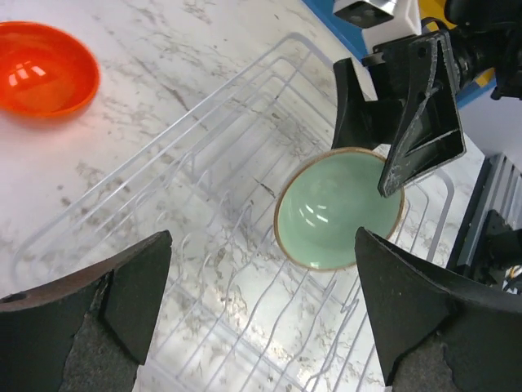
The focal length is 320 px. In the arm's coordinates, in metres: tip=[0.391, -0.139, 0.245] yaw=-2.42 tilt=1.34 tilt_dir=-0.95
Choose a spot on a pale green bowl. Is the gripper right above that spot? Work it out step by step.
Pale green bowl: pixel (330, 198)
Spot straight below the gripper: (180, 298)
Error right in the picture ~ 0.099 m
Error up in the picture ~ 0.072 m
Picture right, in the arm's axes = (cos(yaw), sin(yaw)) = (cos(-2.42), sin(-2.42)) = (-0.751, -0.661)
Picture up, in the arm's axes = (-sin(yaw), cos(yaw)) = (0.661, -0.751)
Move = error right * picture right + error up * picture up = 0.099 * (-0.751, -0.661) + 0.072 * (0.661, -0.751) = (-0.027, -0.120) m
Target = tip + move = (0.391, -0.139) + (-0.027, -0.120) = (0.364, -0.259) m
Distance to move = sqrt((-0.027)**2 + (-0.120)**2) = 0.123 m
Lined up (within 0.02 m)? 0.123 >= 0.02, so no
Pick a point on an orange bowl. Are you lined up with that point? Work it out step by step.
Orange bowl: pixel (50, 73)
Spot straight below the gripper: (180, 298)
Error right in the picture ~ -0.169 m
Error up in the picture ~ 0.221 m
Picture right, in the arm's axes = (cos(yaw), sin(yaw)) = (cos(-2.42), sin(-2.42)) = (-0.751, -0.661)
Picture up, in the arm's axes = (-sin(yaw), cos(yaw)) = (0.661, -0.751)
Move = error right * picture right + error up * picture up = -0.169 * (-0.751, -0.661) + 0.221 * (0.661, -0.751) = (0.273, -0.054) m
Target = tip + move = (0.391, -0.139) + (0.273, -0.054) = (0.664, -0.193) m
Distance to move = sqrt(0.273**2 + (-0.054)**2) = 0.278 m
Lined up (within 0.02 m)? 0.278 >= 0.02, so no
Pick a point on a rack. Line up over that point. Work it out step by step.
Rack: pixel (250, 322)
Spot straight below the gripper: (180, 298)
Error right in the picture ~ 0.082 m
Error up in the picture ~ -0.022 m
Picture right, in the arm's axes = (cos(yaw), sin(yaw)) = (cos(-2.42), sin(-2.42)) = (-0.751, -0.661)
Picture up, in the arm's axes = (-sin(yaw), cos(yaw)) = (0.661, -0.751)
Move = error right * picture right + error up * picture up = 0.082 * (-0.751, -0.661) + (-0.022) * (0.661, -0.751) = (-0.076, -0.038) m
Target = tip + move = (0.391, -0.139) + (-0.076, -0.038) = (0.315, -0.177) m
Distance to move = sqrt((-0.076)**2 + (-0.038)**2) = 0.085 m
Already lined up (within 0.02 m)? 0.085 >= 0.02, so no
